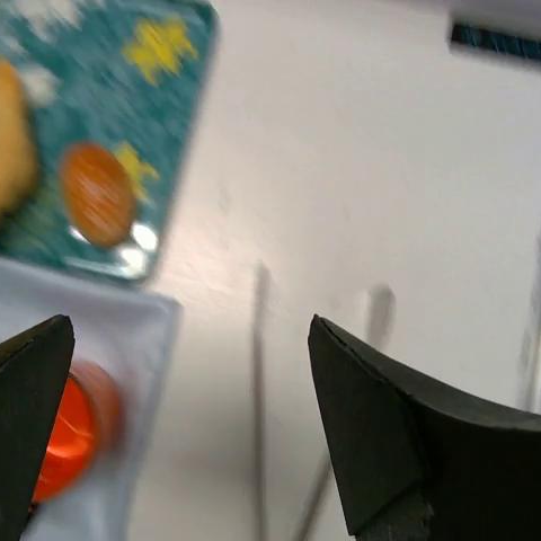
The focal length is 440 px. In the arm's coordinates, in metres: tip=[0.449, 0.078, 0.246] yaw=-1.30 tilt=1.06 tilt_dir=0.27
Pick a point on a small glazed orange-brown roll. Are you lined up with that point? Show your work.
Small glazed orange-brown roll: pixel (98, 192)
Going straight down, the gripper lands at: (204, 343)
Error right in the picture ~ -0.081 m
Error up in the picture ~ 0.113 m
Picture right, in the arm's axes = (cos(yaw), sin(yaw)) = (cos(-1.30), sin(-1.30)) = (0.267, -0.964)
Picture up, in the arm's axes = (-sin(yaw), cos(yaw)) = (0.964, 0.267)
Move = error right * picture right + error up * picture up = -0.081 * (0.267, -0.964) + 0.113 * (0.964, 0.267) = (0.087, 0.108) m
Goal = tip + move = (0.449, 0.078) + (0.087, 0.108) = (0.536, 0.186) m
Length of the move = sqrt(0.087**2 + 0.108**2) = 0.139 m
Lined up (within 0.02 m)? 0.139 >= 0.02, so no
